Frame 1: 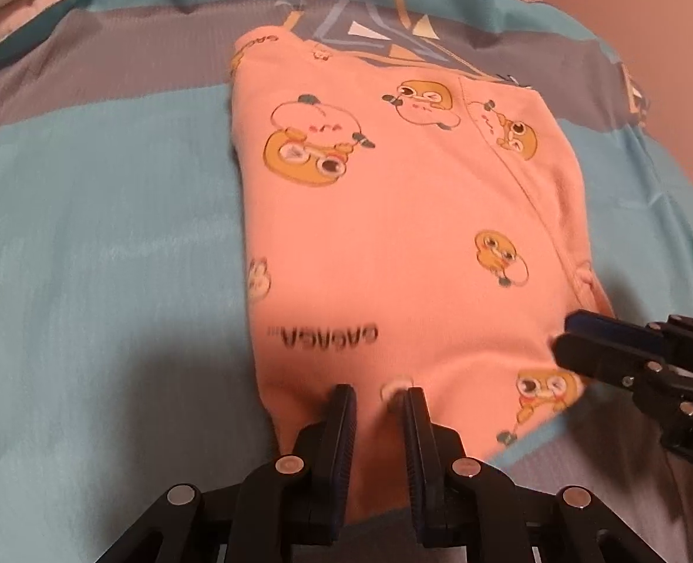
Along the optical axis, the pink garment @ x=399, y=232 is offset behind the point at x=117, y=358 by 3.2 centimetres.
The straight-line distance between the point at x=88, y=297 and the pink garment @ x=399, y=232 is 12.4 centimetres.
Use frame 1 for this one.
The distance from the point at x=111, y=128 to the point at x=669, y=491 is 38.5 centimetres.
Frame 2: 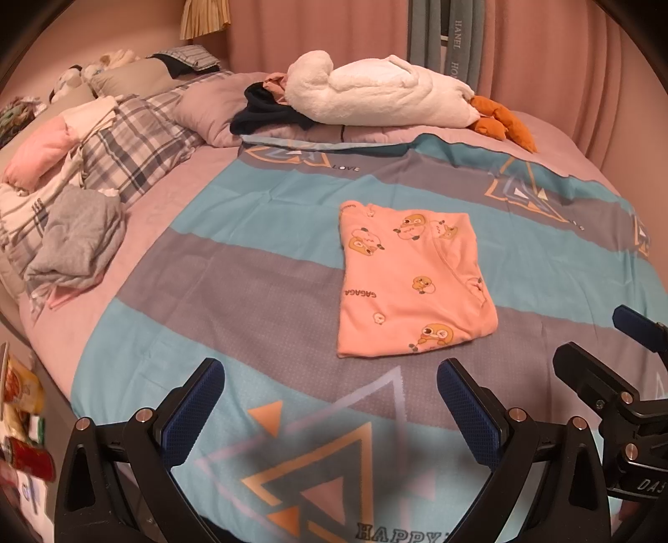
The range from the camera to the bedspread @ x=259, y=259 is 34.2 centimetres.
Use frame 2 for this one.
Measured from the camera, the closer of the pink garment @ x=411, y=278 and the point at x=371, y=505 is the point at x=371, y=505.
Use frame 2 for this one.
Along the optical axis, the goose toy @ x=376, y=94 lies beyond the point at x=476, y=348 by 21.4 centimetres.
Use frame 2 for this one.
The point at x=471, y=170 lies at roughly 50.3 centimetres from the camera.
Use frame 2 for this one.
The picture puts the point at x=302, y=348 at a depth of 25.5 centimetres.
